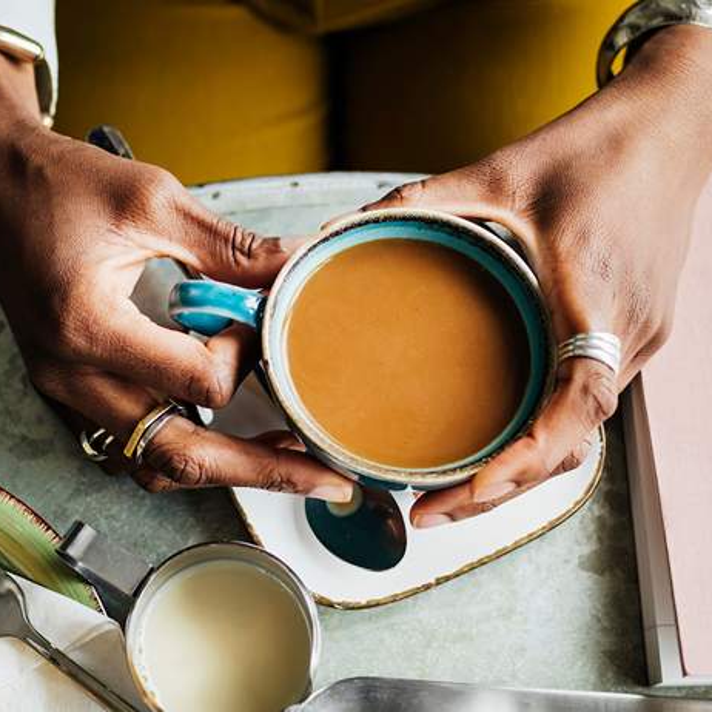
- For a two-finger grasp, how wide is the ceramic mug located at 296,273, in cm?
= 9.0
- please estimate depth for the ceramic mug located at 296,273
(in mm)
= 426
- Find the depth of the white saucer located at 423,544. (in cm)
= 49.4
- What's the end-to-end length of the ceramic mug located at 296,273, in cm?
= 12.7
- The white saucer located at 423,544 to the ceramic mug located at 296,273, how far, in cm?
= 12.9
